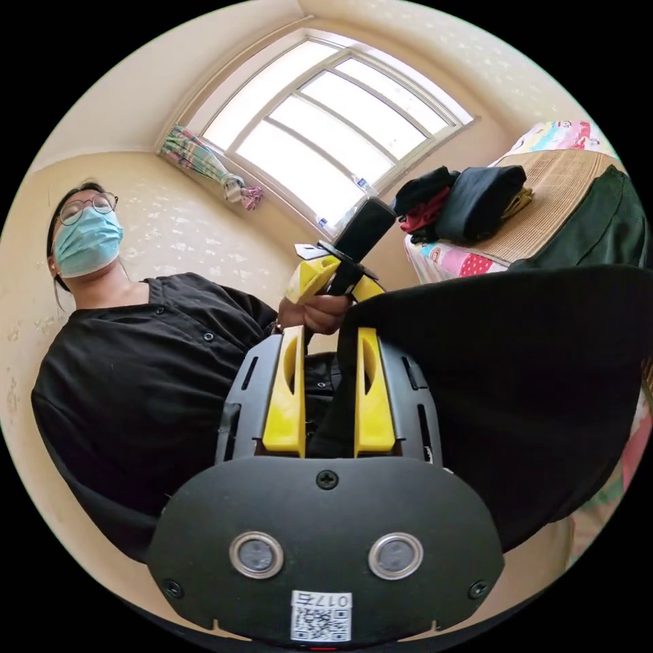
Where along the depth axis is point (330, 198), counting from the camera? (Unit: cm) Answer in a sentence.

Relative to the camera, point (330, 198) sits at a depth of 145.9 centimeters.

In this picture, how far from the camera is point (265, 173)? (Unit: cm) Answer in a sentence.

Point (265, 173) appears at a camera distance of 138.6 centimeters.

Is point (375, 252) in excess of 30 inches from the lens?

Yes.

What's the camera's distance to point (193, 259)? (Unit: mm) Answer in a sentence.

From the viewpoint of this photo, point (193, 259) is 784 millimeters away.

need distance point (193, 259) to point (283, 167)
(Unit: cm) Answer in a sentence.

Going straight from point (193, 259) to point (283, 167) covers 134.4 centimeters.

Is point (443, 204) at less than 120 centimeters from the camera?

Yes.

